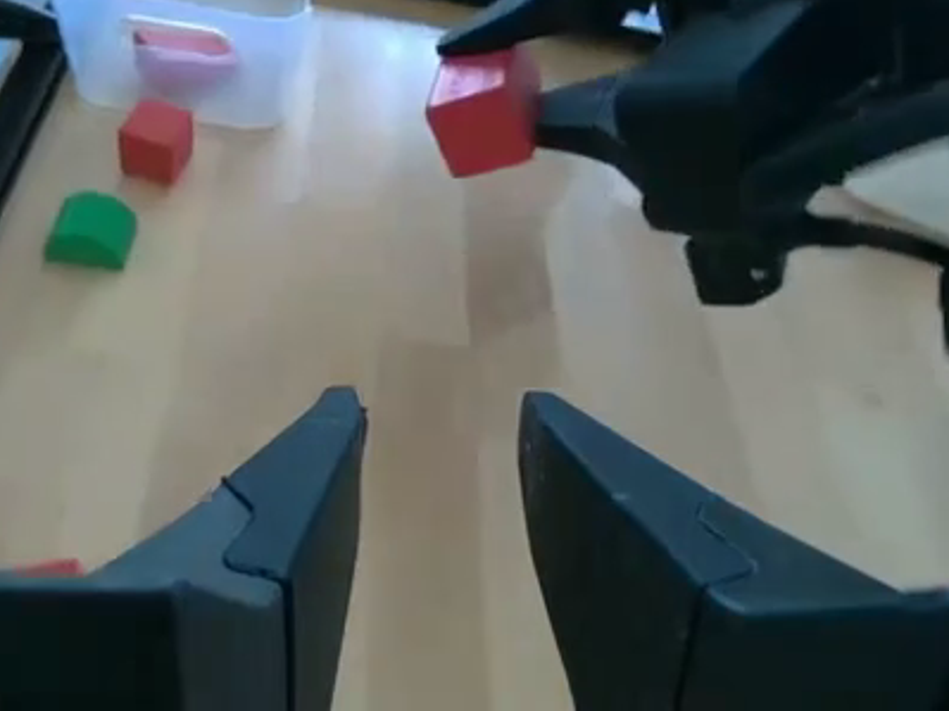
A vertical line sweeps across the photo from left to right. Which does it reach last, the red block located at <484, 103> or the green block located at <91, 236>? the red block
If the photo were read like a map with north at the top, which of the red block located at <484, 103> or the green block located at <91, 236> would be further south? the green block
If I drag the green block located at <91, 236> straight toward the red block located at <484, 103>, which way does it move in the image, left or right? right
